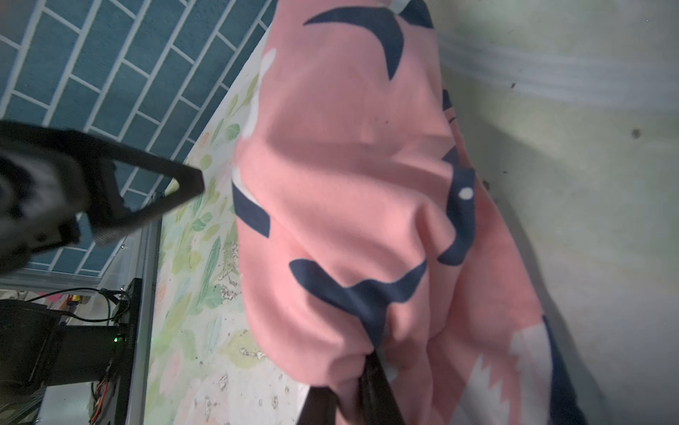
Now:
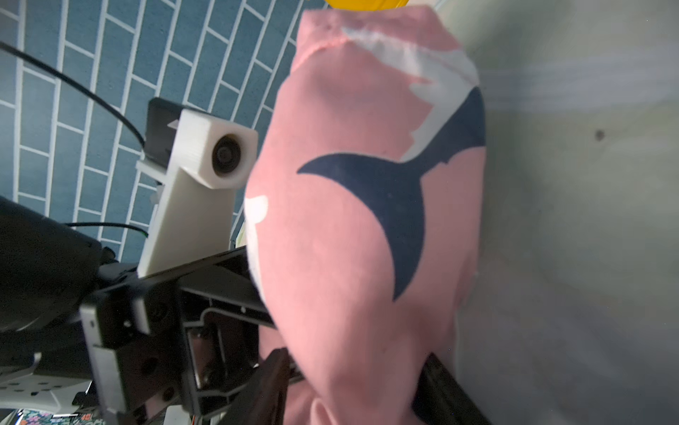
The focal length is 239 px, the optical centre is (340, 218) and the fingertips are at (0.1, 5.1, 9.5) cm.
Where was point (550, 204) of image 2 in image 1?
[585, 188]
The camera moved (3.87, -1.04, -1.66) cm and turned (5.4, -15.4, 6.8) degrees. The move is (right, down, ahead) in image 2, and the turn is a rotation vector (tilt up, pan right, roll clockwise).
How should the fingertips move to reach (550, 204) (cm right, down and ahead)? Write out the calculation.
Same point in image 1: (585, 188)
Lens distortion: small
With the camera's turn undone = (585, 188) rotated by (-5.4, 15.4, -6.8) degrees = (758, 157)
Shift in x = 758 - 550 = 208 px
Pixels from centre = 758 - 340 = 418 px
Depth = (focal length * move right - pixels from centre * move ahead) / shift = (239 * 3.87 - 418 * (-1.66)) / 208 = (924.93 - (-693.88)) / 208 = 1618.81 / 208 = 7.8 cm
Right of the camera = (x - centre x) * depth / focal length = (550 - 340) * 7.8 / 239 = 6.9 cm
Down from the camera = (y - centre y) * depth / focal length = (204 - 218) * 7.8 / 239 = -0.5 cm
Offset = (right, down, depth) - fingertips = (6.9, -0.5, 7.8) - (0.1, 5.1, 9.5) = (6.8, -5.6, -1.7) cm
If I closed now, would that point be between the fingertips? no
